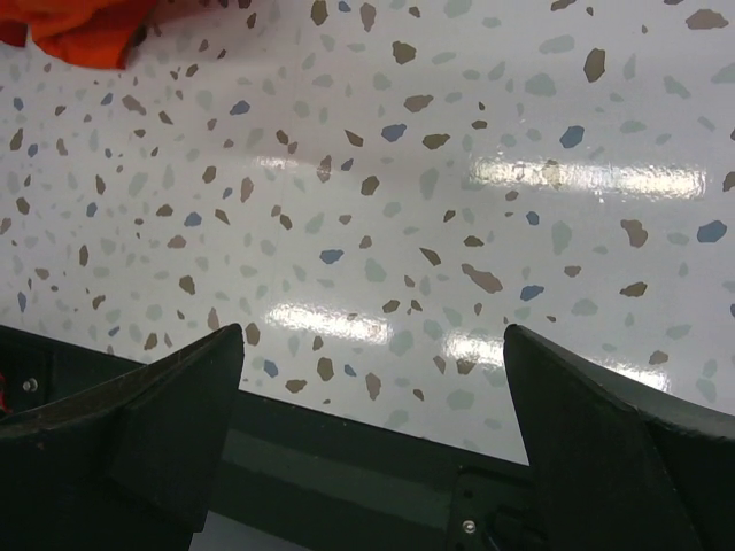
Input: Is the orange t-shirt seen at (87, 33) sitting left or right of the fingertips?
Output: Left
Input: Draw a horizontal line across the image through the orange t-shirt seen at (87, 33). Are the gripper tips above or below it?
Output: Below
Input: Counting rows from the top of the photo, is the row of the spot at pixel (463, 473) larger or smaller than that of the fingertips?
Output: Larger
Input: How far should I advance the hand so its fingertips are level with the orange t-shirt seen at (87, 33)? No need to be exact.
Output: 14 in
